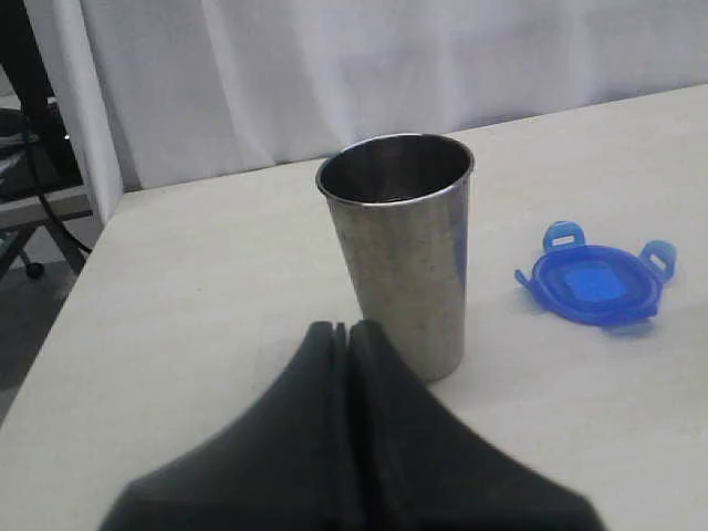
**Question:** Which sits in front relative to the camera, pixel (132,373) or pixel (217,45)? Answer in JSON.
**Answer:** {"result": "pixel (132,373)"}

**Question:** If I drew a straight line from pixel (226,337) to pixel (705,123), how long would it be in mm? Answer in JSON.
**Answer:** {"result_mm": 542}

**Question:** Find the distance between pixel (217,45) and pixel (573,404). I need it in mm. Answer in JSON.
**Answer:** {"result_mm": 503}

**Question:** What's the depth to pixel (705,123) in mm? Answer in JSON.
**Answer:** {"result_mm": 588}

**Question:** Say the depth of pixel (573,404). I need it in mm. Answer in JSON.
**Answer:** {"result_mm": 323}

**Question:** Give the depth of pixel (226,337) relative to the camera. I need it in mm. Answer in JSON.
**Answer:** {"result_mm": 425}

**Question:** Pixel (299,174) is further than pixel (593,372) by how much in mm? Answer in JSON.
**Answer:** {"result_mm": 316}

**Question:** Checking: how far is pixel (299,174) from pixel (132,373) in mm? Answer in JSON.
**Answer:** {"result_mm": 321}

